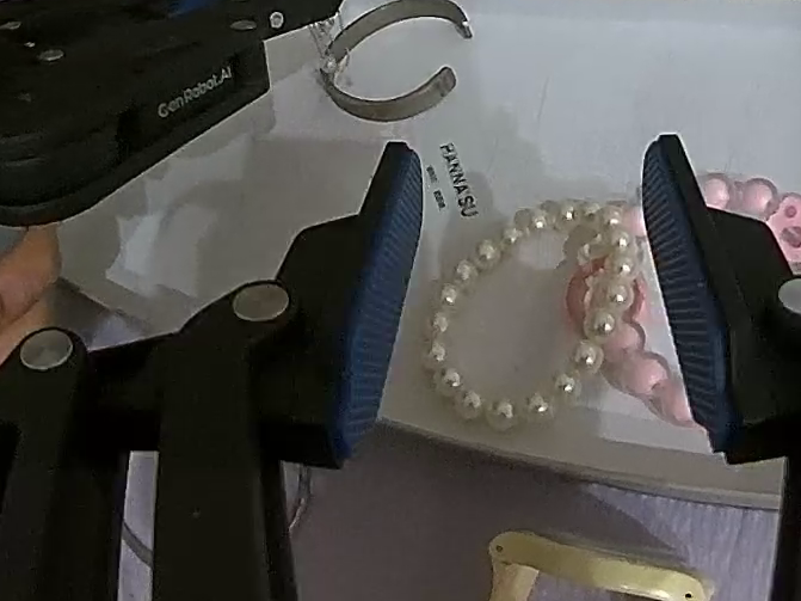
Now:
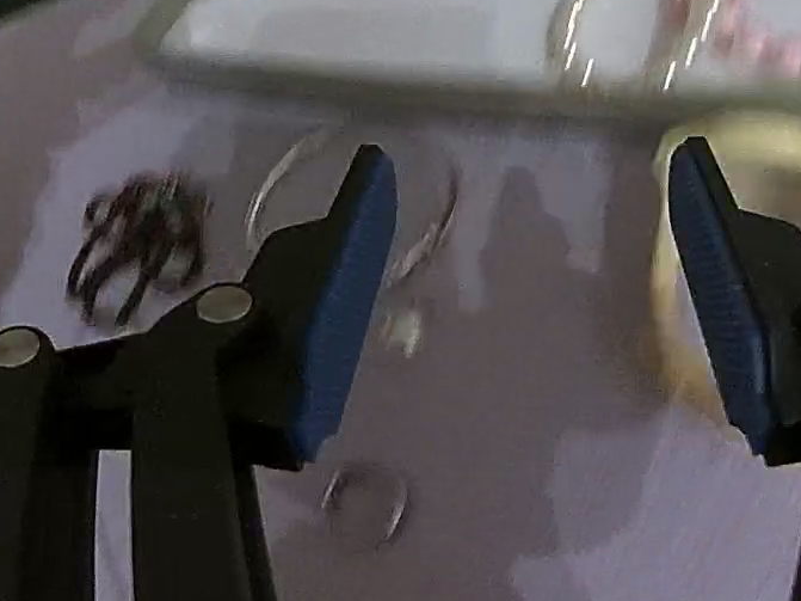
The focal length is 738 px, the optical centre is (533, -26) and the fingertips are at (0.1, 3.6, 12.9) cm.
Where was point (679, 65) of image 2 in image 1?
[566, 382]
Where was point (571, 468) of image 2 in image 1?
out of view
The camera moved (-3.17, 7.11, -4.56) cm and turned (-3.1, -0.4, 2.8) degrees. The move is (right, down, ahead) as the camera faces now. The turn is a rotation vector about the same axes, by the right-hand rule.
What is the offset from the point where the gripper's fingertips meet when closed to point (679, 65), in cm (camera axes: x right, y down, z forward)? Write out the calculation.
In image 1: (566, 382)
Lens distortion: too large to triangulate
Depth by eye ≈ 22.6 cm
Right of the camera = (x - centre x) × depth / focal length = (679 - 533) × 22.6 / 738 = 4.5 cm
Down from the camera = (y - centre y) × depth / focal length = (65 - (-26)) × 22.6 / 738 = 2.8 cm
Offset = (right, down, depth) - fingertips = (4.5, 2.8, 22.6) - (0.1, 3.6, 12.9) = (4.4, -0.8, 9.7) cm
Between the fingers? no
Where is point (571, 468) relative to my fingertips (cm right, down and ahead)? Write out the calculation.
In image 1: out of view, so can't triangulate
Depth by eye ≈ 14.4 cm
Right of the camera ≈ 0.9 cm
Down from the camera ≈ 11.6 cm
Offset = (right, down, depth) - fingertips = (0.9, 11.6, 14.4) - (0.1, 3.6, 12.9) = (0.8, 8.0, 1.5) cm
Between the fingers? no
